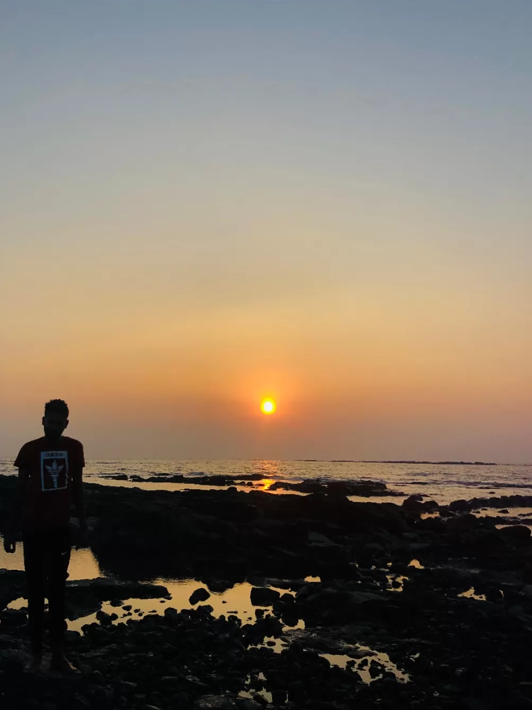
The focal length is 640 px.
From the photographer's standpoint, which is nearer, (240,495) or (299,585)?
(299,585)

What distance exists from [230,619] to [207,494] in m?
34.3

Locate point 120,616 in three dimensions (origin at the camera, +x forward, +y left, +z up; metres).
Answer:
(11.33, 2.56, -4.60)

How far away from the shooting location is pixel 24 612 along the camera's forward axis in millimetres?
10883

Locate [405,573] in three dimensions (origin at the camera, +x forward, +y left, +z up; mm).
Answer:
(17927, -3866, -6032)

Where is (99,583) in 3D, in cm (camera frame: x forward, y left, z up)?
(1354, 352, -481)

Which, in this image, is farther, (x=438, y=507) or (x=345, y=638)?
(x=438, y=507)

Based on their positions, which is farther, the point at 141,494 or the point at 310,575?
the point at 141,494

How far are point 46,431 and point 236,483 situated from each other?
217 ft

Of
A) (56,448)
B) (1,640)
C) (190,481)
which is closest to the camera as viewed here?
(56,448)

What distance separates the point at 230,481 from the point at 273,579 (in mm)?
61031

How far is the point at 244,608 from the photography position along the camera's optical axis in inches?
505

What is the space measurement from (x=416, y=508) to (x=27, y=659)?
3639 cm

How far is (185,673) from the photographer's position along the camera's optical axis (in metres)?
8.46

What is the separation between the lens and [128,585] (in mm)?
13667

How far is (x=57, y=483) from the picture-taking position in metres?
7.70

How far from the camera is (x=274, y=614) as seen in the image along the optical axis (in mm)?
12262

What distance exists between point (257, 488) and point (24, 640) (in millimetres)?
53512

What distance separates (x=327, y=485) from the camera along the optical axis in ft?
223

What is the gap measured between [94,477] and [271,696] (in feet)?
236

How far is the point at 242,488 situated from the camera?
61321 mm

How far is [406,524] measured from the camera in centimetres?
2940

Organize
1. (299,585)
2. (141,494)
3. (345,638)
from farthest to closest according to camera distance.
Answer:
(141,494)
(299,585)
(345,638)
